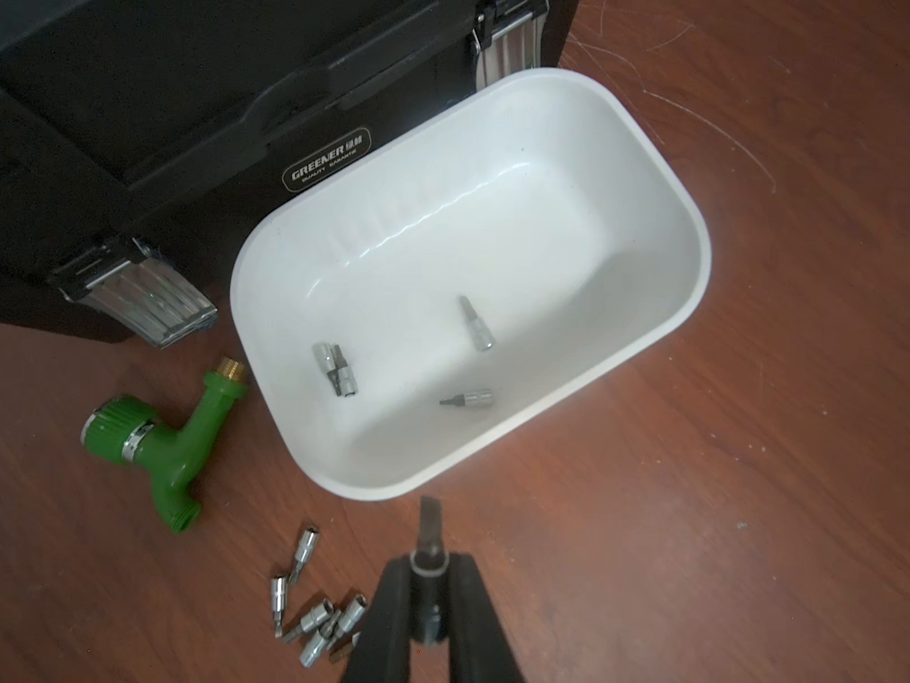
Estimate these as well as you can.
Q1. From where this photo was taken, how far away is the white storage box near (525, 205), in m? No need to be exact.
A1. 0.28 m

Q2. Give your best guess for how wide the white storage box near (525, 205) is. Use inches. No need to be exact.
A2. 7 in

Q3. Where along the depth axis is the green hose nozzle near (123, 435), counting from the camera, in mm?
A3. 243 mm

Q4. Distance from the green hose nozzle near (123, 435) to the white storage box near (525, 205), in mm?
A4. 305 mm

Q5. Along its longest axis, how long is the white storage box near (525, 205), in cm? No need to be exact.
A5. 25 cm

